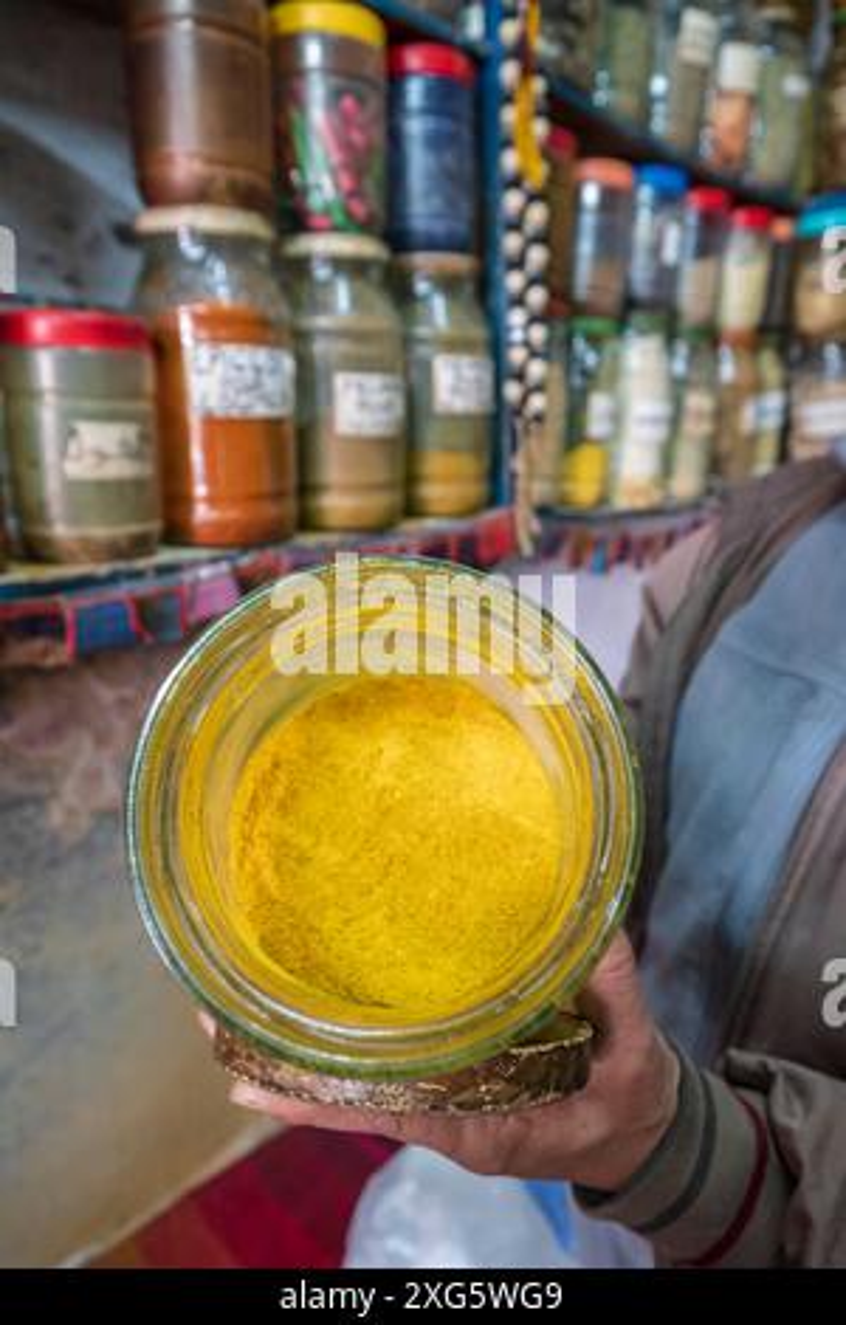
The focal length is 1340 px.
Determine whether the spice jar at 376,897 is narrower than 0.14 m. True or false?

true

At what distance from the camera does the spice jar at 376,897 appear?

approximately 25.4 cm

